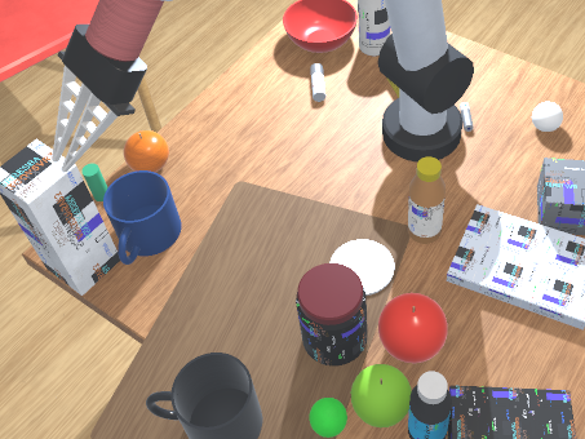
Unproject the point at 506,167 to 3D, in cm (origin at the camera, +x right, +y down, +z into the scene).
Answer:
(31.3, -7.6, 107.8)

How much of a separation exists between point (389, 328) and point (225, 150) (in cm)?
42.0

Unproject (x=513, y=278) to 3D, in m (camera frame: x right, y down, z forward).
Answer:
(0.281, 0.074, 0.947)

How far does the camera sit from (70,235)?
938 millimetres

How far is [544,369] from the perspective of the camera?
0.891 metres

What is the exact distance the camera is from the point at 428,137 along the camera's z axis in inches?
42.52

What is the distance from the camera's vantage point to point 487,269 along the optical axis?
3.143ft

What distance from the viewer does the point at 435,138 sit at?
1.077 meters

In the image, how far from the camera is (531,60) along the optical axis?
2067 millimetres

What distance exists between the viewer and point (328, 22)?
4.250ft

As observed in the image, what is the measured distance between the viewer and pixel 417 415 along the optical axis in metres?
0.788

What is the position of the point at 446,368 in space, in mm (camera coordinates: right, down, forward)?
(185, 178, 904)

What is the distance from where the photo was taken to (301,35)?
128.5cm
